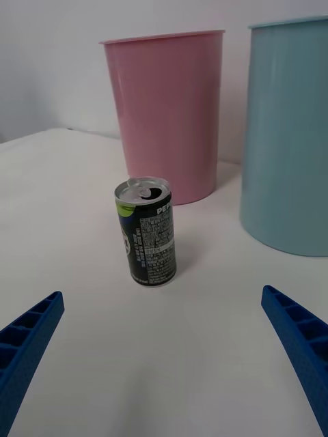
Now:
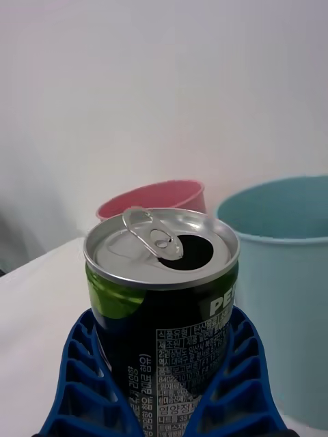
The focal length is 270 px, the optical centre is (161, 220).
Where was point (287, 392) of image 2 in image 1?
[284, 223]
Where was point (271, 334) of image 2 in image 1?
[287, 156]
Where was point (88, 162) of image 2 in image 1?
[76, 27]
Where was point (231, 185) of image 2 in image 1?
[244, 52]
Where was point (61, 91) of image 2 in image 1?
out of view
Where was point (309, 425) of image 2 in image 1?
[295, 254]
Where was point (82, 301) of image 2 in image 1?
[65, 175]
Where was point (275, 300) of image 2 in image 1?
[305, 108]
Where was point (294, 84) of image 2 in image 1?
out of view
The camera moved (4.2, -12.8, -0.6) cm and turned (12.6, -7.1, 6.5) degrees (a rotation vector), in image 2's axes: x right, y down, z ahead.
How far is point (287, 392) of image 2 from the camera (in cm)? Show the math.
In image 1: (284, 223)
Lens distortion: small
Without the rotation = (284, 223) rotated by (-12.6, 7.1, -6.5) degrees = (333, 268)
Disparity in y = 268 − 392 = -124 px
Pixels from centre = 268 − 220 = 48 px
Depth = (focal length × move down − pixels from centre × move ahead) / disparity = (270 × (-12.8) − 48 × (-0.6)) / (-124) = (-3456 − (-28.8)) / (-124) = -3427.2 / (-124) = 27.6 cm
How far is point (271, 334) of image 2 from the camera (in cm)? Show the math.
In image 1: (287, 156)
Lens distortion: small
Without the rotation = (287, 156) rotated by (-12.6, 7.1, -6.5) degrees = (320, 198)
Disparity in y = 198 − 334 = -136 px
Pixels from centre = 198 − 220 = -22 px
Depth = (focal length × move down − pixels from centre × move ahead) / disparity = (270 × (-12.8) − (-22) × (-0.6)) / (-136) = (-3456 − 13.2) / (-136) = -3469.2 / (-136) = 25.5 cm
